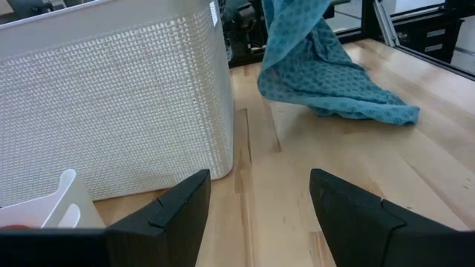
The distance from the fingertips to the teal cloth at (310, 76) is 32.4 cm.
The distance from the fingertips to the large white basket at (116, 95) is 20.9 cm.
